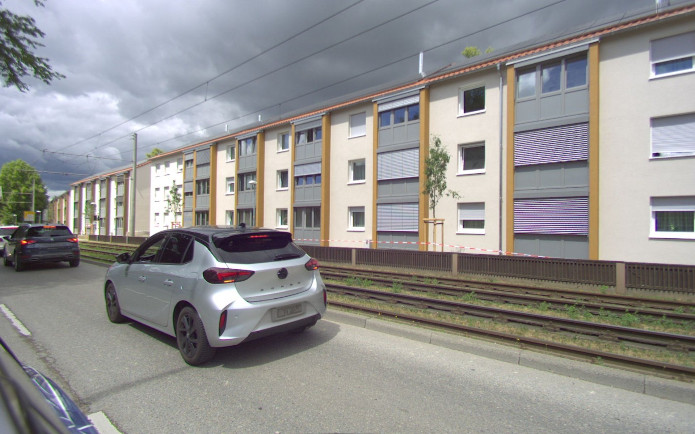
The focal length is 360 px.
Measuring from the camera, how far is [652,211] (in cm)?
1222

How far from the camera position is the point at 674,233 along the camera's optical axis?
12055 mm

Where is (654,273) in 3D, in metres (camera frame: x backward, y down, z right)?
(-7.93, 1.24, 6.86)

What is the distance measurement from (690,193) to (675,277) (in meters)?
5.92

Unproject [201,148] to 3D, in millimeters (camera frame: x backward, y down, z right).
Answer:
(-32202, -5883, -12531)

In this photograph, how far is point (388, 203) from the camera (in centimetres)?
1854

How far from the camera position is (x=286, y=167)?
24.8 meters

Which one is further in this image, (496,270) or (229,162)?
(229,162)

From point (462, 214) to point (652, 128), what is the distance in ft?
23.8

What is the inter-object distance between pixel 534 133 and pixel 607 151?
248 cm

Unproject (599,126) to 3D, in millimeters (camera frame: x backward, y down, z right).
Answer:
(-13166, -3158, 9403)

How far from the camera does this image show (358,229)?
2111cm

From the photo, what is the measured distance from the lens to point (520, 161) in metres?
14.6

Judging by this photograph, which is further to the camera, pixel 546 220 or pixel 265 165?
pixel 265 165

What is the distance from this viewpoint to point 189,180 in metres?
33.4

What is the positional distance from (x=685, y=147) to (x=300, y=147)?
59.8ft

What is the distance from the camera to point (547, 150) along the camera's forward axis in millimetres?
15437

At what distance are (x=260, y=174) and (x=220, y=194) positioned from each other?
6.20m

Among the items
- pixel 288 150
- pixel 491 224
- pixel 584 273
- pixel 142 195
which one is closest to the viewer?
pixel 584 273

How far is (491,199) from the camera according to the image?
1569 centimetres

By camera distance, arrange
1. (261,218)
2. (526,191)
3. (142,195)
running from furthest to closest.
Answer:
(142,195) → (261,218) → (526,191)

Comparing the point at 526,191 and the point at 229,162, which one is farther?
the point at 229,162

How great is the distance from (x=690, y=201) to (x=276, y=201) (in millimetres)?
21119
